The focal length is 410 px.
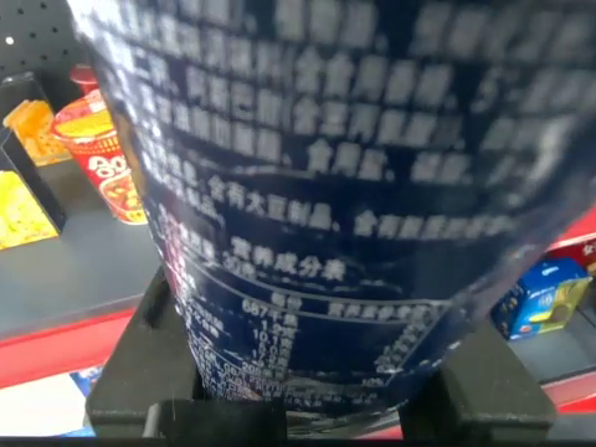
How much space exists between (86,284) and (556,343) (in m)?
0.72

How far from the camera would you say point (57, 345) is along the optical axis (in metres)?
0.29

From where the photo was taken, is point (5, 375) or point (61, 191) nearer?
point (5, 375)

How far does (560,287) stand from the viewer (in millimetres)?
642

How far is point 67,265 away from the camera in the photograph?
342 millimetres

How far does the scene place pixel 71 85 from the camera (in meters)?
0.45

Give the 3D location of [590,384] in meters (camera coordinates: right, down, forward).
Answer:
(0.463, 0.257, 0.689)

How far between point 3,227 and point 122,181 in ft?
0.42

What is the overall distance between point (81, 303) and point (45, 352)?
0.04 m

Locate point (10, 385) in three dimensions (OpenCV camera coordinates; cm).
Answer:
(-22.5, 12.7, 29.7)

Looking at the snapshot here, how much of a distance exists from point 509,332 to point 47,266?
2.222 feet

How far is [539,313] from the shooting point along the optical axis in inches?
26.54

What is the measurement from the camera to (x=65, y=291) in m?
0.32

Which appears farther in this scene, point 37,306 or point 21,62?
point 21,62

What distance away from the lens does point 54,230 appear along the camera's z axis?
0.36m

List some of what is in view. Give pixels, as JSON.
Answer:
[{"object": "dark blue chip can", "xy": [323, 186]}]

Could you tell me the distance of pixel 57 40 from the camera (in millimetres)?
424
